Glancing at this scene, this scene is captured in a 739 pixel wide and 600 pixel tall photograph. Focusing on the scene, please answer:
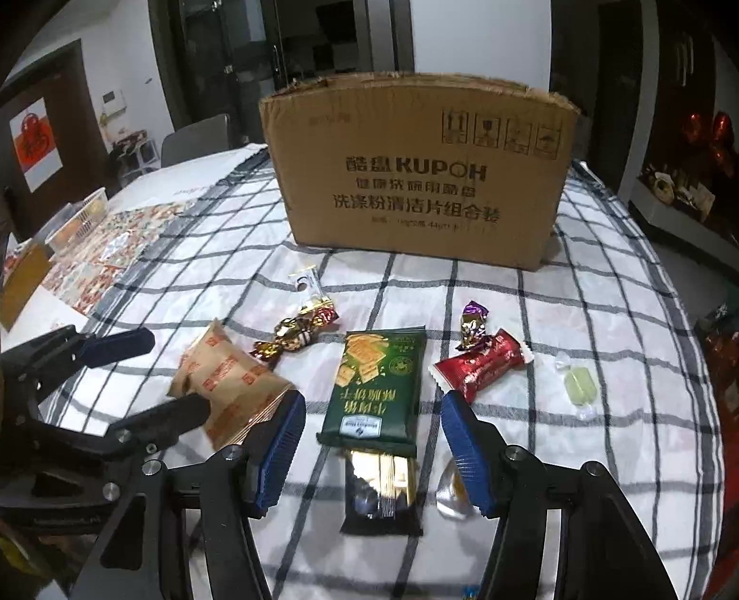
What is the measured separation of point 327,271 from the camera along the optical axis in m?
0.257

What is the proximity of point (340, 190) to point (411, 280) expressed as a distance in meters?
0.094

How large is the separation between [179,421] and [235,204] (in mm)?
368

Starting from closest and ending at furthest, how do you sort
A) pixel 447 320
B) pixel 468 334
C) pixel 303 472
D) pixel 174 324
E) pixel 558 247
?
pixel 303 472
pixel 468 334
pixel 447 320
pixel 174 324
pixel 558 247

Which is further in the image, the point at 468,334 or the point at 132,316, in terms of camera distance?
the point at 132,316

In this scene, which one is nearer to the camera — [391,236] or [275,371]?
[275,371]

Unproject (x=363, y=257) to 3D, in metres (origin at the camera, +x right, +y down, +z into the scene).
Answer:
(-0.005, -0.039, 0.266)

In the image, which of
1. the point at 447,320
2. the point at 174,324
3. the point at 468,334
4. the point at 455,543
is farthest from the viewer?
the point at 174,324

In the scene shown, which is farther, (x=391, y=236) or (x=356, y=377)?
(x=391, y=236)

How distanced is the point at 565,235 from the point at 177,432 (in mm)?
375

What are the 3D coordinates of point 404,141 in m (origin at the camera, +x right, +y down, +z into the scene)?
(0.024, -0.110, 0.182)

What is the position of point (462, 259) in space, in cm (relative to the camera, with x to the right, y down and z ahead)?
(8.2, -3.7, 25.0)

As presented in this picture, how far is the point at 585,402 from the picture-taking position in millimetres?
144

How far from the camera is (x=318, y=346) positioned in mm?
202

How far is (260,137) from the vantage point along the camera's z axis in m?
1.531

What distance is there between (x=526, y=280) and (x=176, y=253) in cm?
40.1

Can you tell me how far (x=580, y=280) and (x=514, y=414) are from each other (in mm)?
159

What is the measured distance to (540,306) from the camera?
208 mm

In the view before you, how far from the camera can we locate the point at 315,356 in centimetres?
19.7

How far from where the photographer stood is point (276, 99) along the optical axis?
0.173 m

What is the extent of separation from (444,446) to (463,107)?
207 mm

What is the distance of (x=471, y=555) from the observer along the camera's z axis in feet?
0.328

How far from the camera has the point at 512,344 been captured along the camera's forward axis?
6.62 inches
